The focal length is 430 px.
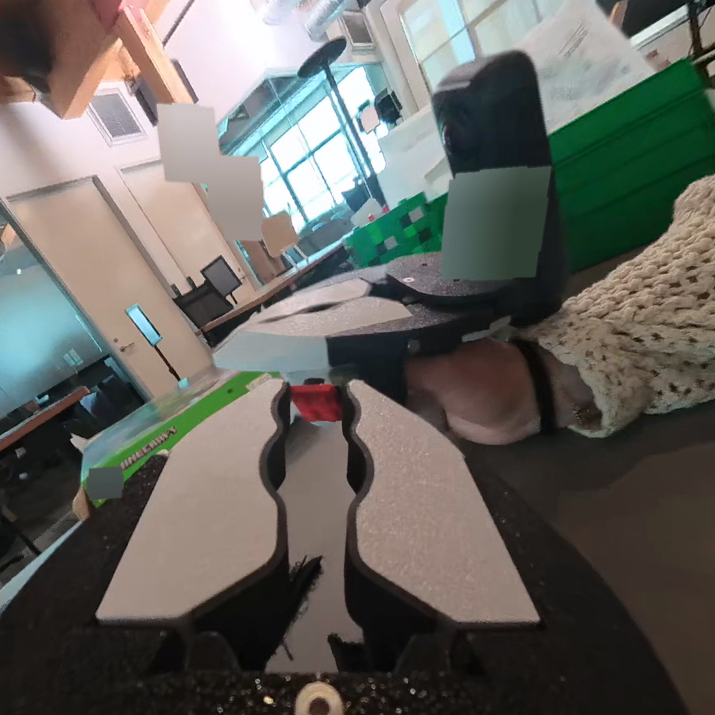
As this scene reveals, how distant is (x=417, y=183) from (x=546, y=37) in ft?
0.548

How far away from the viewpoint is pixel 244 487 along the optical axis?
81mm

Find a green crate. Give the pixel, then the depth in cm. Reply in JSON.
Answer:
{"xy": [630, 172], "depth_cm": 41.7}

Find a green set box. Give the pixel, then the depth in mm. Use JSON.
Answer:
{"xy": [164, 429], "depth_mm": 402}

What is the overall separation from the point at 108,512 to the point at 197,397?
1.307 ft

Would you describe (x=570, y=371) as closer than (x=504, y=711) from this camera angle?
No

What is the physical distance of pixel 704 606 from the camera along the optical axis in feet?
0.453

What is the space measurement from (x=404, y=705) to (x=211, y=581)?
0.110 ft

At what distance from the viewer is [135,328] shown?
13.400 feet

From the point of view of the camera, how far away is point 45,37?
3.662 meters

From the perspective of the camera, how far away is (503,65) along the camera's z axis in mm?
184

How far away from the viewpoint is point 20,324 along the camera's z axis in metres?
3.314

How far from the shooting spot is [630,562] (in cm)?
16.1

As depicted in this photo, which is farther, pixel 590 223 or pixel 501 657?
pixel 590 223

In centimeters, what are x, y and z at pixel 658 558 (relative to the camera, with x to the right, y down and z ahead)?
(10.8, 7.5, 15.8)

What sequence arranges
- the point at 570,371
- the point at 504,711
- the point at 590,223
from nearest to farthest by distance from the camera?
the point at 504,711 → the point at 570,371 → the point at 590,223

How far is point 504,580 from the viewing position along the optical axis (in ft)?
0.220

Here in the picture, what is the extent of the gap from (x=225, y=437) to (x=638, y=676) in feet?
0.273

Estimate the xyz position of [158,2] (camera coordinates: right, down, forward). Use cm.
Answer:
(-197.4, -333.6, 442.9)
